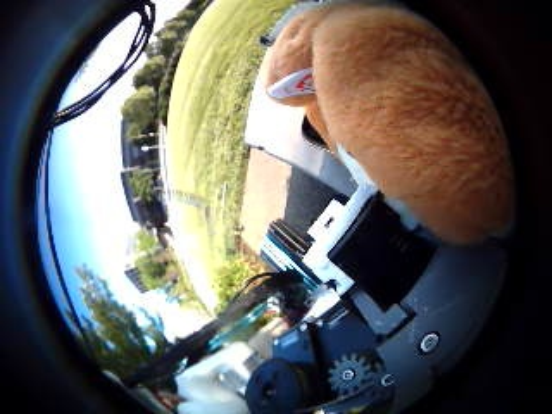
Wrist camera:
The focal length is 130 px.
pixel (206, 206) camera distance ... 6.6 ft
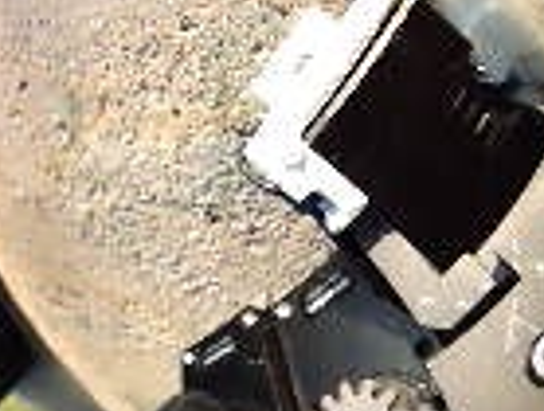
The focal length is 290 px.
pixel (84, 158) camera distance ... 0.3 ft
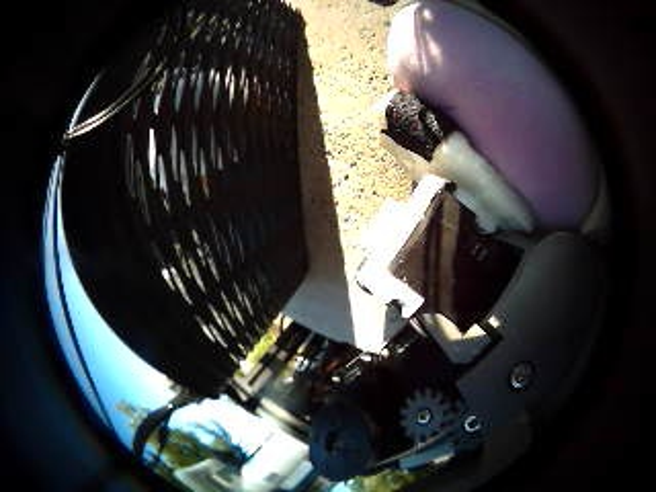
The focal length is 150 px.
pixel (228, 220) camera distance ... 0.2 ft
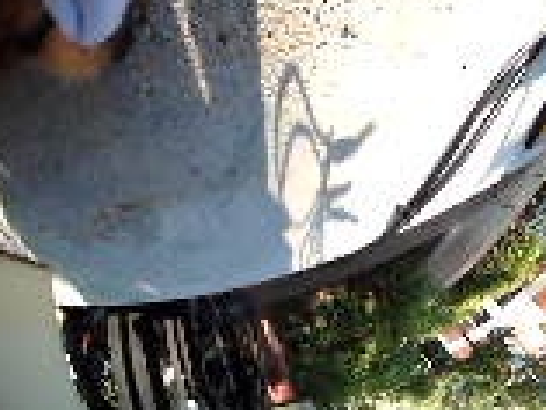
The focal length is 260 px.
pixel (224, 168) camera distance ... 0.4 ft
